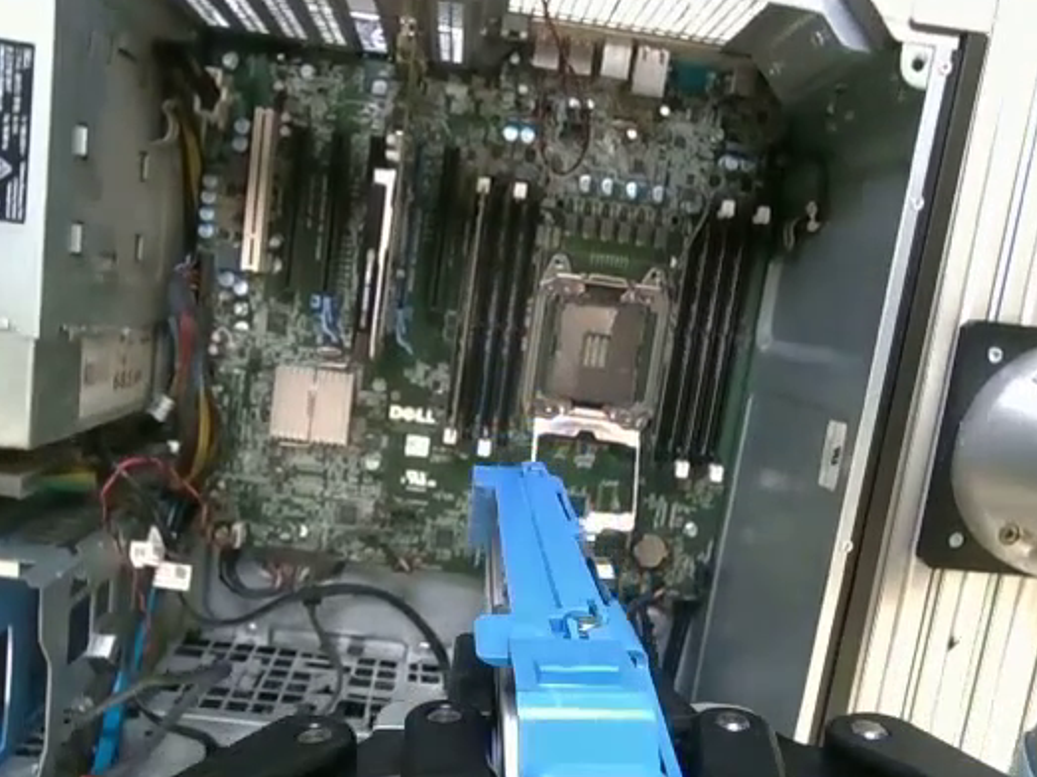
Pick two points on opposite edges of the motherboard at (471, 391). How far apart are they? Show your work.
Physical size ≈ 28.6 cm
Opposite edges: (459, 570), (493, 77)
Size in the image = √((493 − 459)² + (570 − 77)²) = 494 px
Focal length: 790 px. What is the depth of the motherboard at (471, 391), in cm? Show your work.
Distance from the camera = focal length × physical size / size in the image = 790 × 28.6 / 494 = 45.7 cm
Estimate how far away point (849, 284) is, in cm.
36.4
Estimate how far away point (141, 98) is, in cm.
36.3
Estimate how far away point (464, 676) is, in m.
0.13
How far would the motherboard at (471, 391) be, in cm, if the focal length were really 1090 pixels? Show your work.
Distance from the camera = focal length × physical size / size in the image = 1090 × 28.6 / 494 = 63.1 cm
